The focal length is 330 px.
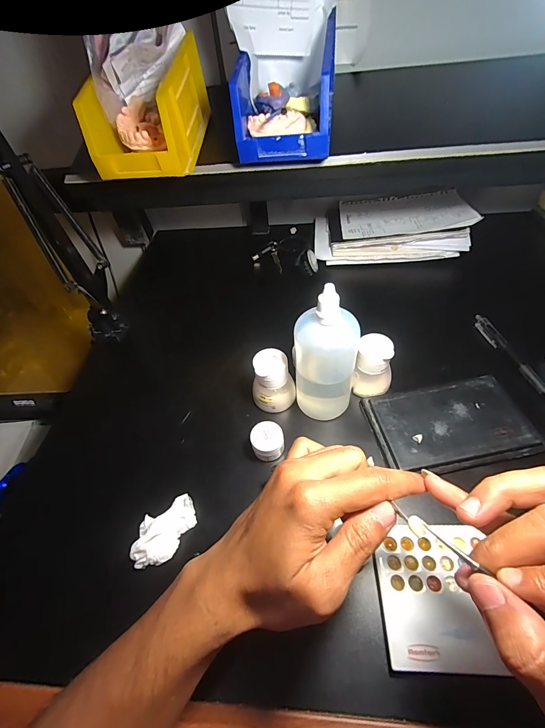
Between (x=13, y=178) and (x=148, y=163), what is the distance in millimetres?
130

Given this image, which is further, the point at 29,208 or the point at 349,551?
the point at 29,208

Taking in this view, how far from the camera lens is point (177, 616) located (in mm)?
195

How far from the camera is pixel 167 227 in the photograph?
0.689 meters

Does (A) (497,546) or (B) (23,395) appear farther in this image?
(B) (23,395)

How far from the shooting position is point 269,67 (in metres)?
0.401

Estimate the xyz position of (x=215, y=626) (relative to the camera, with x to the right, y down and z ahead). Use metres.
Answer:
(-0.033, 0.149, 0.187)

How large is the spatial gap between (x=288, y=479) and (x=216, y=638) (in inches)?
3.77

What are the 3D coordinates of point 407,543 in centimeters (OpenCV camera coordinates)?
(11.3, 15.0, 27.5)

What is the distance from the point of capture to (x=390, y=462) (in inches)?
12.72

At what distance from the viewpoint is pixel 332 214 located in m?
0.609

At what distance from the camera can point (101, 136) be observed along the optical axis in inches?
14.16

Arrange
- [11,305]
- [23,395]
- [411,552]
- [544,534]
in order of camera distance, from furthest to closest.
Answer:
[23,395] > [11,305] > [411,552] > [544,534]

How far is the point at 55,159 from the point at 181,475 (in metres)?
0.575

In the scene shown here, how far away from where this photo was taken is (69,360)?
0.597 meters

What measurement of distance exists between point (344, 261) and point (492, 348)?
258mm

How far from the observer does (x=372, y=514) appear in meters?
0.193

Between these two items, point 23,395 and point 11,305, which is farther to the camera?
point 23,395

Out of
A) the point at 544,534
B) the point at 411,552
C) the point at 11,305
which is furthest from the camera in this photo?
the point at 11,305

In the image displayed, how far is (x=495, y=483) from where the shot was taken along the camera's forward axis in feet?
0.546

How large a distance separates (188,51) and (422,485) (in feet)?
1.686

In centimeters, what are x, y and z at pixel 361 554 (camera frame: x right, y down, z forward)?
(4.9, 10.5, 18.1)

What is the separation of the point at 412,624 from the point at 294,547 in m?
0.140
